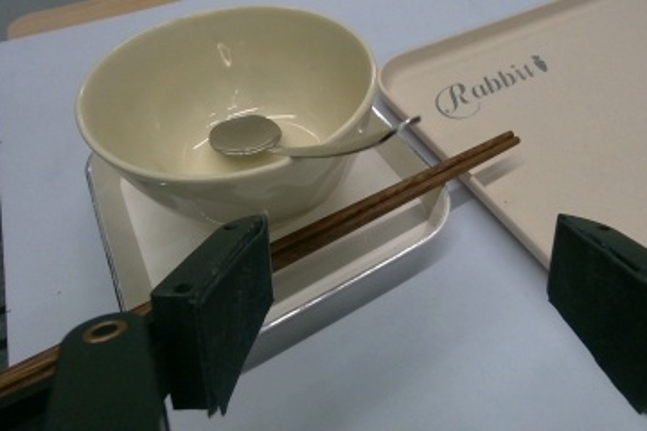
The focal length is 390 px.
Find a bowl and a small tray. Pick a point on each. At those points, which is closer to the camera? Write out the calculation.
Bowl: pixel (270, 61), depth ≈ 21.2 cm
Small tray: pixel (151, 236), depth ≈ 19.2 cm
Compare the depths: 19.2 < 21.2
Closer: small tray
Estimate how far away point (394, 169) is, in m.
0.218
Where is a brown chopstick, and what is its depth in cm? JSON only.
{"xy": [315, 236], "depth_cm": 16.6}
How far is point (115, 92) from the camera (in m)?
0.169
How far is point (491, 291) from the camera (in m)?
0.178
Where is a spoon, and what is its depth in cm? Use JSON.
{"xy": [247, 135], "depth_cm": 20.4}
